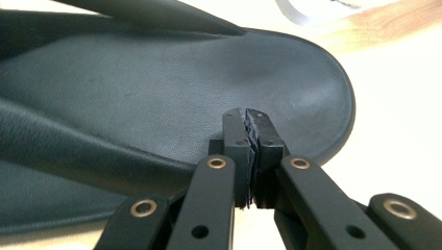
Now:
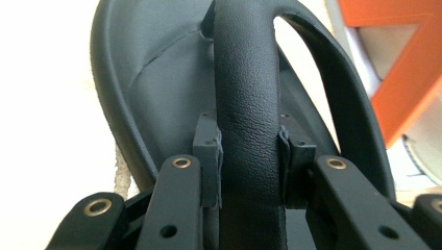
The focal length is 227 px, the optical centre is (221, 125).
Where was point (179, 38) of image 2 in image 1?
out of view
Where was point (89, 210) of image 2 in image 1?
on the gripper
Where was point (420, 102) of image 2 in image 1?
out of view
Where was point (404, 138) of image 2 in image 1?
out of view
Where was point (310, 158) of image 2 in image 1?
on the gripper
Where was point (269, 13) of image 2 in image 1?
out of view
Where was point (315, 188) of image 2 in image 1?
on the gripper
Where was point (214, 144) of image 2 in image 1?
moved
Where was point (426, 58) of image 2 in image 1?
out of view
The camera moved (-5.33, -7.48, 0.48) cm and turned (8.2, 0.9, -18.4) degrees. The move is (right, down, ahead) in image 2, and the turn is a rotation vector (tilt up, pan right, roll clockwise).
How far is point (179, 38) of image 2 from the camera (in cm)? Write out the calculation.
Match in image 1: out of view, so can't triangulate
Depth ≈ 11.1 cm
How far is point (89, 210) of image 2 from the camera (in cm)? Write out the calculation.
Match in image 1: it moves with the camera, so can't triangulate
Depth ≈ 5.5 cm
